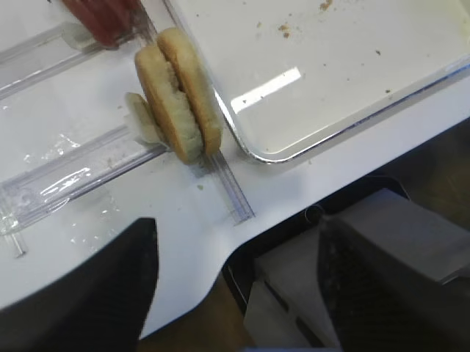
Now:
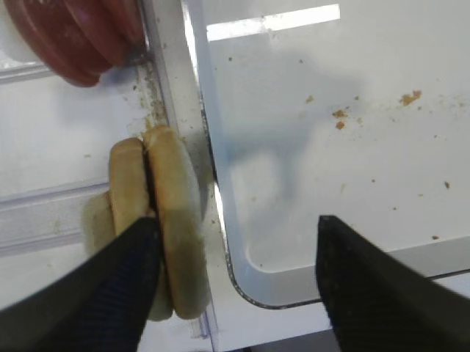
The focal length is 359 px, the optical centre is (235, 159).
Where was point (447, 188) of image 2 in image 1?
[379, 54]
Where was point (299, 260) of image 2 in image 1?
[294, 138]
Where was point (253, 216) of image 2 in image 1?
[249, 115]
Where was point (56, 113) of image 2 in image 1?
[92, 83]
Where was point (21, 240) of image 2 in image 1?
[86, 182]
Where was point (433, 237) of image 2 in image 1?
[386, 91]
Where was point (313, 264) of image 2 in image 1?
[306, 138]
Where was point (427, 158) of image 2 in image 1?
[355, 39]
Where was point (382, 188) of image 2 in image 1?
[333, 68]
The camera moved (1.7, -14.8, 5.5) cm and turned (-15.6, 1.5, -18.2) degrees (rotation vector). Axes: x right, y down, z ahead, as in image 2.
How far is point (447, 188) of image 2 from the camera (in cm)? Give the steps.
Match in image 1: (379, 54)
Lens distortion: small
Without the rotation = (379, 54) rotated by (15.6, -1.5, 18.2) degrees = (427, -3)
Disparity in y = -3 - 188 = -191 px
Pixels from centre = -3 - 159 = -162 px
Depth = (focal length · move down - pixels from centre · move ahead) / disparity = (359 · (-14.8) - (-162) · 5.5) / (-191) = (-5313.2 - (-891)) / (-191) = -4422.2 / (-191) = 23.2 cm
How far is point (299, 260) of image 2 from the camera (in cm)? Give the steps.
Match in image 1: (294, 138)
Lens distortion: small
Without the rotation = (294, 138) rotated by (15.6, -1.5, 18.2) degrees = (307, 57)
Disparity in y = 57 - 260 = -203 px
Pixels from centre = 57 - 159 = -102 px
Depth = (focal length · move down - pixels from centre · move ahead) / disparity = (359 · (-14.8) - (-102) · 5.5) / (-203) = (-5313.2 - (-561)) / (-203) = -4752.2 / (-203) = 23.4 cm
